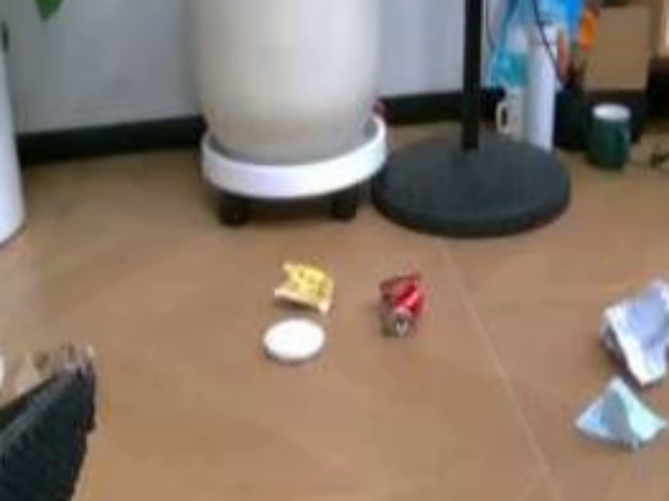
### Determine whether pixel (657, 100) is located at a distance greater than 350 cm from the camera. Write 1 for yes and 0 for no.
0

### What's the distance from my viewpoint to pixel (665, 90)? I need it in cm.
~215 cm

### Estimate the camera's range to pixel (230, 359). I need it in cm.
~129 cm

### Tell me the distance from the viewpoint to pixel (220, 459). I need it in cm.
~109 cm

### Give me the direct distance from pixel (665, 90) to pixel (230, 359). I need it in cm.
~140 cm

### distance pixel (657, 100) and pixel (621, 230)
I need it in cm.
~68 cm

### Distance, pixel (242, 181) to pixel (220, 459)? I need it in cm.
~64 cm

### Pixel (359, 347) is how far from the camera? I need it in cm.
~130 cm

